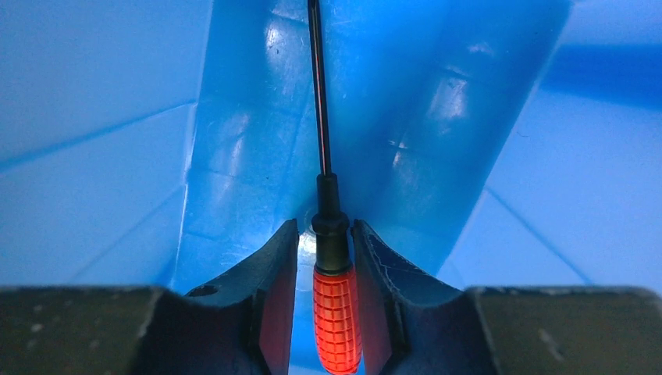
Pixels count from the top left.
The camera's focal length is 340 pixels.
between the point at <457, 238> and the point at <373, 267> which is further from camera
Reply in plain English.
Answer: Of the point at <457, 238> and the point at <373, 267>, the more distant from the viewpoint is the point at <457, 238>.
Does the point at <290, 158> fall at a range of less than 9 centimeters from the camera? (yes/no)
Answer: no
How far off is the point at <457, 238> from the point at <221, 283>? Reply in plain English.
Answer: The real-world distance between the point at <221, 283> and the point at <457, 238> is approximately 11.3 centimeters.
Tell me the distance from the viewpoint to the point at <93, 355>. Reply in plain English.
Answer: The camera is separated from the point at <93, 355> by 3.1 centimeters.
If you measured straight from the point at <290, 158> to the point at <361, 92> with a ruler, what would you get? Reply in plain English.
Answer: The straight-line distance between the point at <290, 158> and the point at <361, 92> is 3.9 centimeters.
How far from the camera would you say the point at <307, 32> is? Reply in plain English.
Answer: The scene depth at the point at <307, 32> is 12.3 centimeters.
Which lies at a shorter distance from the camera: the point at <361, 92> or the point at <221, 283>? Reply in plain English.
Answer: For the point at <361, 92> versus the point at <221, 283>, closer to the camera is the point at <221, 283>.
